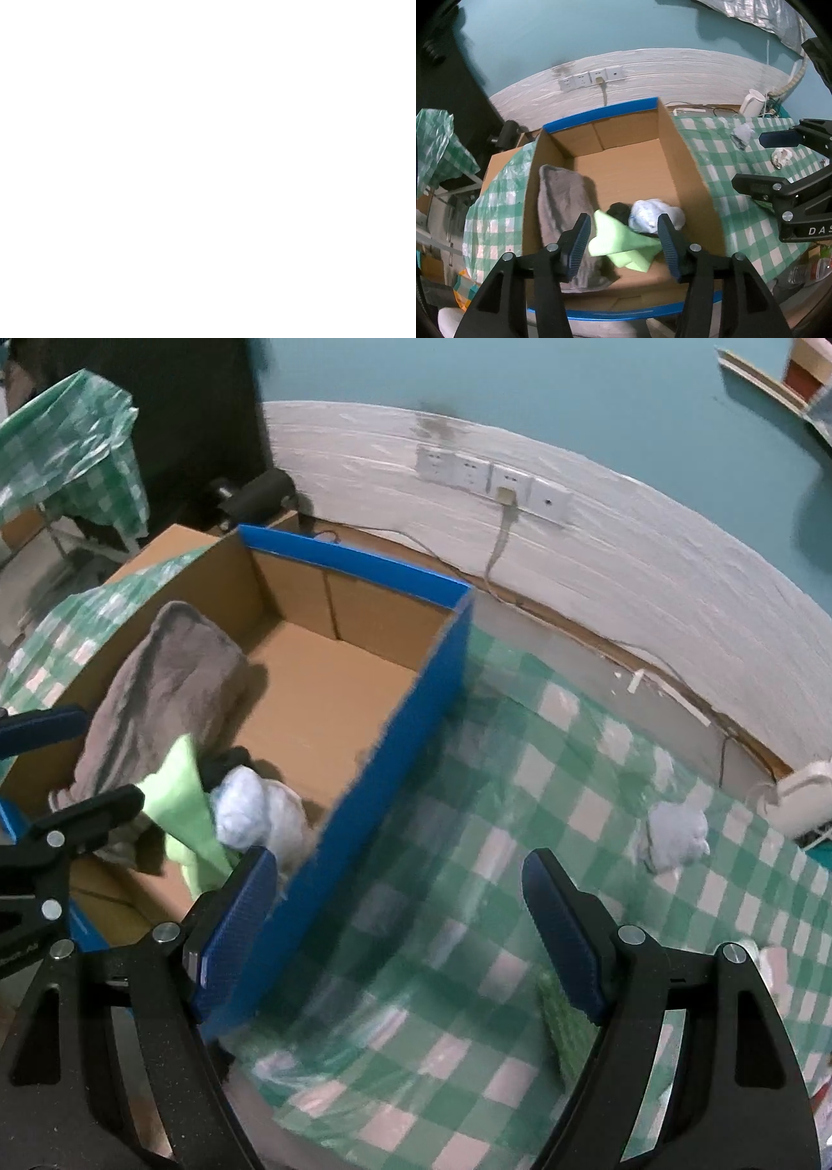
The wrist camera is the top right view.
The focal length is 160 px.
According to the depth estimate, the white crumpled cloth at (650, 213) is 20.0 cm from the camera.
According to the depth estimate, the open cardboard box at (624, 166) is 32.2 cm from the camera.
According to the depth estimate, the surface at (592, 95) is 79.2 cm from the camera.
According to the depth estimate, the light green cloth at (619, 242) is 19.2 cm from the camera.
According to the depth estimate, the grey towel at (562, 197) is 22.7 cm from the camera.
